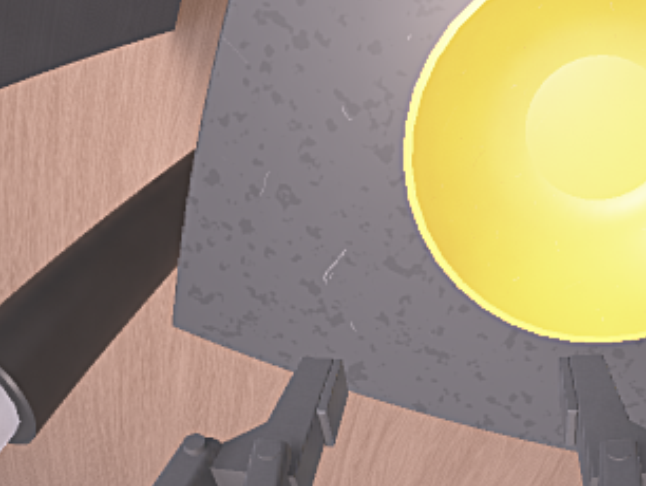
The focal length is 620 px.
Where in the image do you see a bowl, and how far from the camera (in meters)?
(609, 142), 0.249 meters

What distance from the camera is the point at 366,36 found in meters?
0.26

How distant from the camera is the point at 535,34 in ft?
0.75

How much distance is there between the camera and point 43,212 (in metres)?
1.18

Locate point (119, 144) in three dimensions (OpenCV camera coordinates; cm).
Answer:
(-36.7, -16.2, 106.6)

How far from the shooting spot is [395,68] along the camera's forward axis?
0.864ft

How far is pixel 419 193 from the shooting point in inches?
9.26

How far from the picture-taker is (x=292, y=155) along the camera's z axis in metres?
0.29

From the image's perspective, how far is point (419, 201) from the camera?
0.772 feet

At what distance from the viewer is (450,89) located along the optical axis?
0.762ft
